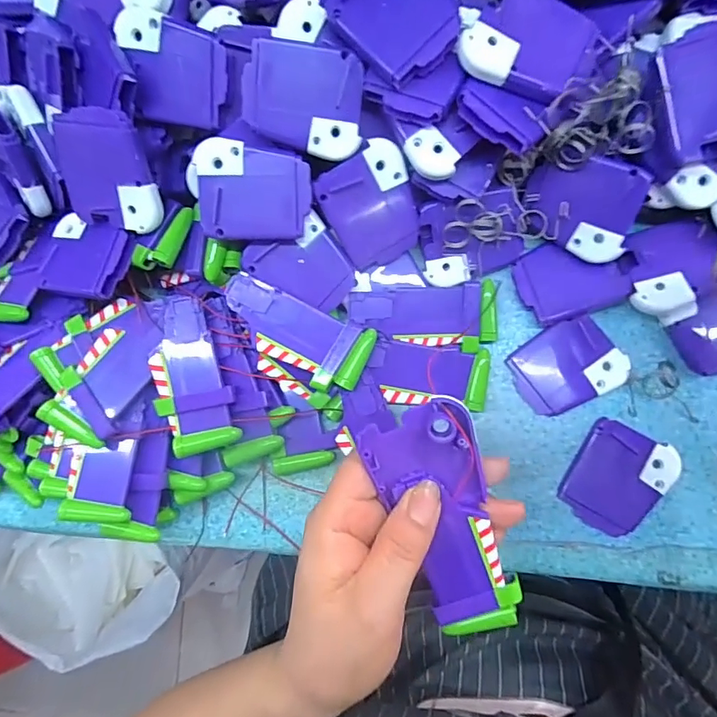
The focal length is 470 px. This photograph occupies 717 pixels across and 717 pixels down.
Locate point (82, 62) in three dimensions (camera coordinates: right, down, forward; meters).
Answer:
(-0.149, -0.160, 0.254)

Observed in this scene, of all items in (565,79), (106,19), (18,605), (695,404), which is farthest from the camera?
(18,605)

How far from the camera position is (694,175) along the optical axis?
0.245 meters

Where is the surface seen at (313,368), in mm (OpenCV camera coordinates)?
(-26, 6, 274)

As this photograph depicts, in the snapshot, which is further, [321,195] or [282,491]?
[282,491]

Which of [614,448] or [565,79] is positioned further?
[614,448]

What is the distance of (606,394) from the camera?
0.936 ft

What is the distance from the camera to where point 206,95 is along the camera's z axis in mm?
253

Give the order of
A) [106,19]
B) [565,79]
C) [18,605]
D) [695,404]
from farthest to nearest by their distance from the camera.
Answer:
[18,605] → [695,404] → [106,19] → [565,79]

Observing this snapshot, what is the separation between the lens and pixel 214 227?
26.0 centimetres

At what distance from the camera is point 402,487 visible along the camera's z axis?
21.9 cm

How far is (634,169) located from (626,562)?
22.3 cm

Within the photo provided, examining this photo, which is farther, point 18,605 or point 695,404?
point 18,605

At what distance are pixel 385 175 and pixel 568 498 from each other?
219 mm

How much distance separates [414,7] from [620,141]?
0.126 m

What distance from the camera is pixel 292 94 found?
0.243 meters

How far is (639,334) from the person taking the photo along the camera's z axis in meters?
0.286

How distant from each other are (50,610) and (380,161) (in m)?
0.826

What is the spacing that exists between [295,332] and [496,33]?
18.2 centimetres

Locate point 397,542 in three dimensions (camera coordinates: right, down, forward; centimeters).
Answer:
(1.7, 8.0, 20.3)

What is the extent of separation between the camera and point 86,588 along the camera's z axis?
726 millimetres

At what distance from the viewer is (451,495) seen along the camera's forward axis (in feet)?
0.728

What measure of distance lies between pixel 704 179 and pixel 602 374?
0.116 m
